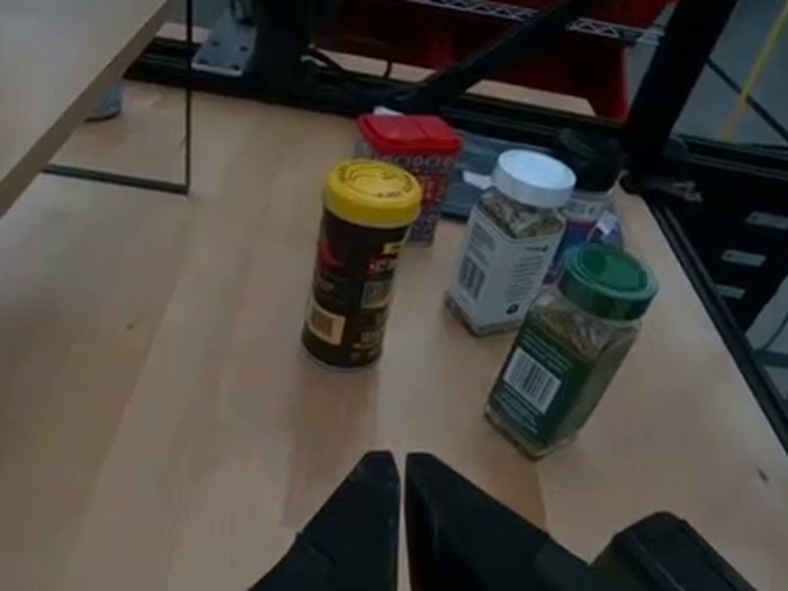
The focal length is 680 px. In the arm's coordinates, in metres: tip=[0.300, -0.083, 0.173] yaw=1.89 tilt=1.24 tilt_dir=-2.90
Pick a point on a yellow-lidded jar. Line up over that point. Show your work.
Yellow-lidded jar: pixel (371, 188)
Where the gripper would land: below the picture
Error right in the picture: about 0.016 m
Error up in the picture: about 0.235 m
Picture right, in the arm's axes = (cos(yaw), sin(yaw)) = (cos(1.89), sin(1.89)) = (-0.314, 0.949)
Picture up, in the arm's axes = (-sin(yaw), cos(yaw)) = (-0.949, -0.314)
Move = error right * picture right + error up * picture up = 0.016 * (-0.314, 0.949) + 0.235 * (-0.949, -0.314) = (-0.228, -0.059) m
Goal = tip + move = (0.300, -0.083) + (-0.228, -0.059) = (0.072, -0.142) m
Length of the move = sqrt((-0.228)^2 + (-0.059)^2) = 0.236 m
Lined up before the move (within 0.02 m)? 0.236 >= 0.02, so no
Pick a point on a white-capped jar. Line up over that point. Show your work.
White-capped jar: pixel (514, 227)
Where the gripper would land: below the picture
Error right in the picture: about 0.105 m
Error up in the picture: about 0.273 m
Picture right, in the arm's axes = (cos(yaw), sin(yaw)) = (cos(1.89), sin(1.89)) = (-0.314, 0.949)
Picture up, in the arm's axes = (-sin(yaw), cos(yaw)) = (-0.949, -0.314)
Move = error right * picture right + error up * picture up = 0.105 * (-0.314, 0.949) + 0.273 * (-0.949, -0.314) = (-0.292, 0.014) m
Goal = tip + move = (0.300, -0.083) + (-0.292, 0.014) = (0.008, -0.069) m
Length of the move = sqrt((-0.292)^2 + 0.014^2) = 0.292 m
Lined up before the move (within 0.02 m)? 0.292 >= 0.02, so no
